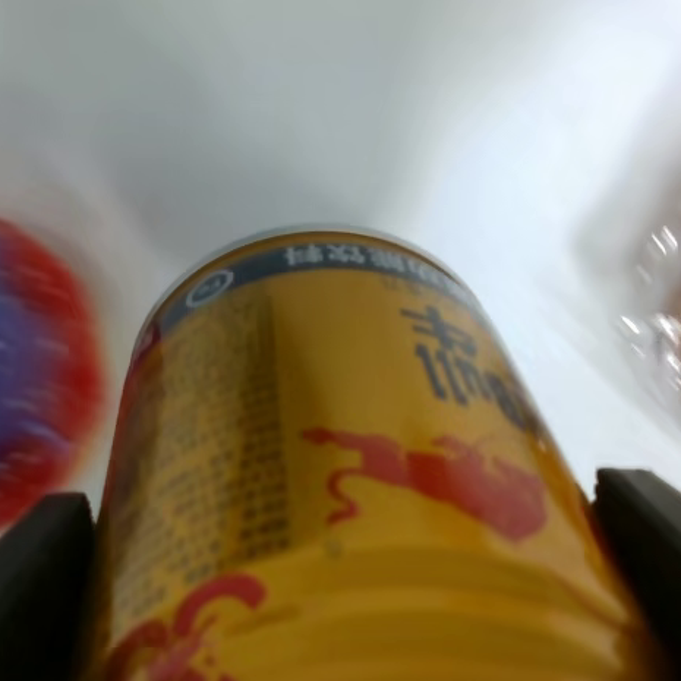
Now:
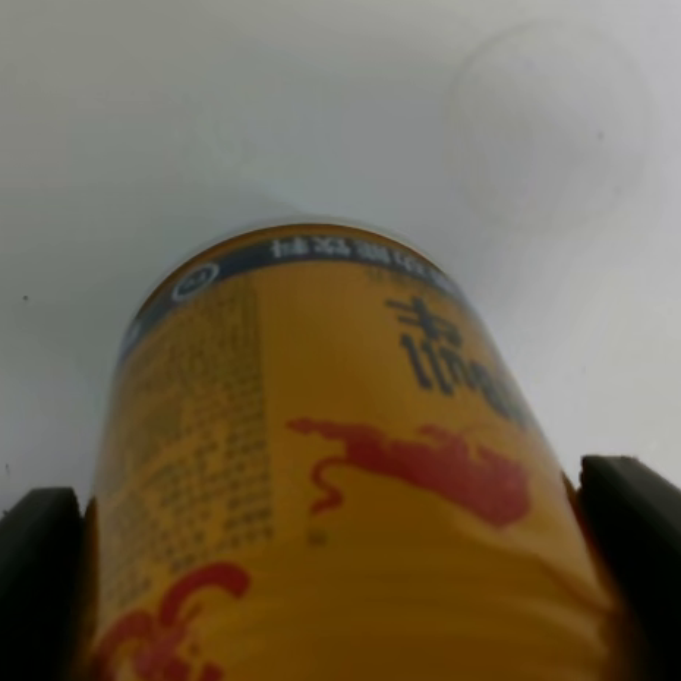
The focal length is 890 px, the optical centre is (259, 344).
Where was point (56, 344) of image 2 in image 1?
out of view
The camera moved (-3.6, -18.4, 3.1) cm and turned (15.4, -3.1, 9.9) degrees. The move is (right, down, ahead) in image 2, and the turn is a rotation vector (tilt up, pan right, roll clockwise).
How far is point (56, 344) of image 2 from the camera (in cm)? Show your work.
Match in image 1: out of view, so can't triangulate
Estimated depth ≈ 17.8 cm
